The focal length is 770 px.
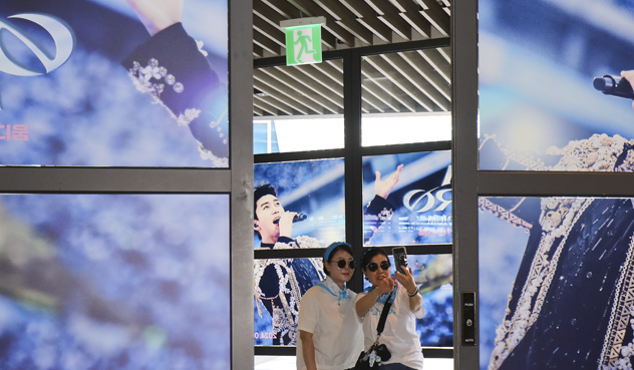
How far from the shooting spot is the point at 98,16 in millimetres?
2120

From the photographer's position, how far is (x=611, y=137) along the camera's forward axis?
2.20 m

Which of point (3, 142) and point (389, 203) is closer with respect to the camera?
point (3, 142)

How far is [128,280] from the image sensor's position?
6.79ft

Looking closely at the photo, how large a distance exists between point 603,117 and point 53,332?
165cm

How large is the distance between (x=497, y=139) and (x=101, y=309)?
3.90 ft

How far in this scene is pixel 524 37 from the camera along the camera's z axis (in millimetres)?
2210

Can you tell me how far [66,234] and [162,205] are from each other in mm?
261

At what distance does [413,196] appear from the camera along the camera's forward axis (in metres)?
6.15

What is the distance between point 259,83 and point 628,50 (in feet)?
14.5

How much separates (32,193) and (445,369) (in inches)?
174

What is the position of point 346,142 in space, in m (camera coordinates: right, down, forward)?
(0.25, -0.34, 6.33)

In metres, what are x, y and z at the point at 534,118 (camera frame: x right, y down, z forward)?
(0.62, -0.19, 2.19)

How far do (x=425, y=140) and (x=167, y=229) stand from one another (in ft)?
13.8

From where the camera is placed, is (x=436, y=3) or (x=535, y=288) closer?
(x=535, y=288)

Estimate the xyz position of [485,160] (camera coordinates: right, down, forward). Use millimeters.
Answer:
(475, -67, 2160)

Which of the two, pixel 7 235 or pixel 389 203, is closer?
pixel 7 235

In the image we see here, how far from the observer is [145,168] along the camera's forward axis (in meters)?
2.09

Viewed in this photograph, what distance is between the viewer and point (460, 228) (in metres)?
2.13

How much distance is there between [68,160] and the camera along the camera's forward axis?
2.09 meters

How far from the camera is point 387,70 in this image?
6292mm
